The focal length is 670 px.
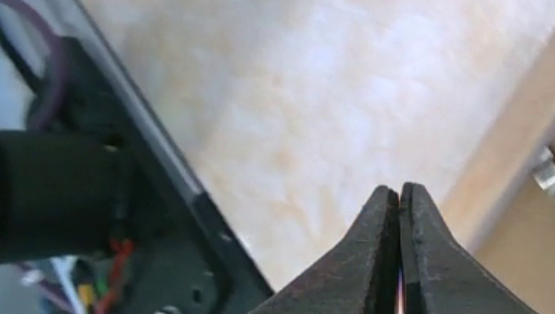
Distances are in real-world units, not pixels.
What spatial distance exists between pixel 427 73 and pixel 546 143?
59mm

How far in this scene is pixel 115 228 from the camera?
1.154ft

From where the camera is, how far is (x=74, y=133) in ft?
1.168

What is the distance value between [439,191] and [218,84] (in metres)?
0.131

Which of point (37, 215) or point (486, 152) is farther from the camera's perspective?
point (37, 215)

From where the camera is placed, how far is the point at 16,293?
468 millimetres

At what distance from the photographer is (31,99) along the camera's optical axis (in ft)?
1.364

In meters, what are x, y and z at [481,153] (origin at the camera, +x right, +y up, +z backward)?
(0.061, 0.001, -0.192)

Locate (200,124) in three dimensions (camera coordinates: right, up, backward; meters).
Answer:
(-0.035, 0.016, -0.331)

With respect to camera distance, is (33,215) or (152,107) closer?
(33,215)

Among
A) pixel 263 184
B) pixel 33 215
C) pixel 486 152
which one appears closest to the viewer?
pixel 486 152

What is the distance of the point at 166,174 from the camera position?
0.347 metres

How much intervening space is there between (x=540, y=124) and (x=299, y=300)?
119 millimetres

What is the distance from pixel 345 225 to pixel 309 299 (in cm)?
17.6

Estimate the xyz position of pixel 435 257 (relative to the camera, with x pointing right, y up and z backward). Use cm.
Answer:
(2.4, -1.5, -9.9)

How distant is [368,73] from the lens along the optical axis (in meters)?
0.251

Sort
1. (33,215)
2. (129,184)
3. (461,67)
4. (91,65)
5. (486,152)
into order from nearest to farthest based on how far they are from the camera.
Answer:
(486,152) → (461,67) → (33,215) → (129,184) → (91,65)

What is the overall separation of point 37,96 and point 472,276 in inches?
14.16

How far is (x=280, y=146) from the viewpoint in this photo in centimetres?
28.9

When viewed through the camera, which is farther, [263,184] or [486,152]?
[263,184]

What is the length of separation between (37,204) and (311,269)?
0.810 ft

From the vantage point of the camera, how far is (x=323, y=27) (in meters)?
0.269

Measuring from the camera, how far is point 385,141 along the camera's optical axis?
24.6cm
